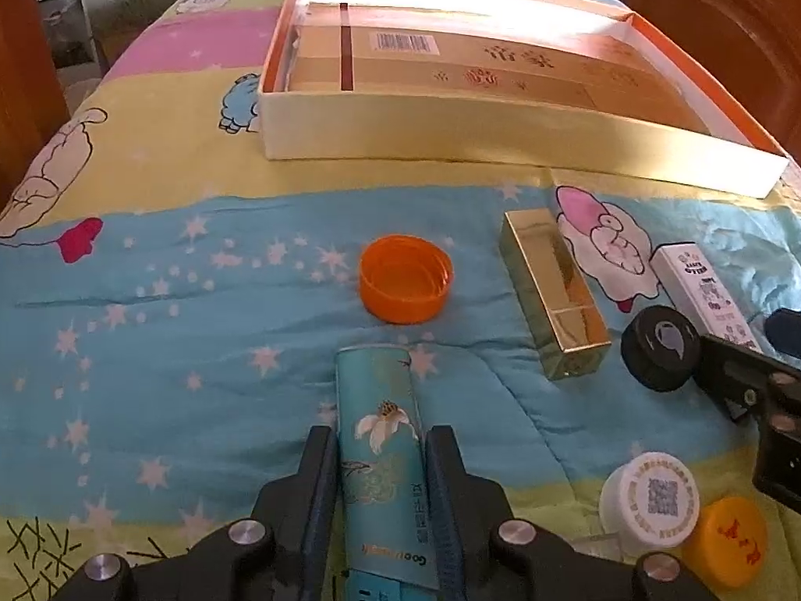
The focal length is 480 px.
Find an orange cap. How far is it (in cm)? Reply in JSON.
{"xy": [403, 273], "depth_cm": 15.6}
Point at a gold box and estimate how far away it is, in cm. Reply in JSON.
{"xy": [554, 297], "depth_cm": 14.4}
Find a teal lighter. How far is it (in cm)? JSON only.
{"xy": [390, 590], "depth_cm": 9.8}
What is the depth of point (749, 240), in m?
0.197
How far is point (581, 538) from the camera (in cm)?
11.6
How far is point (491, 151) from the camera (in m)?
0.202
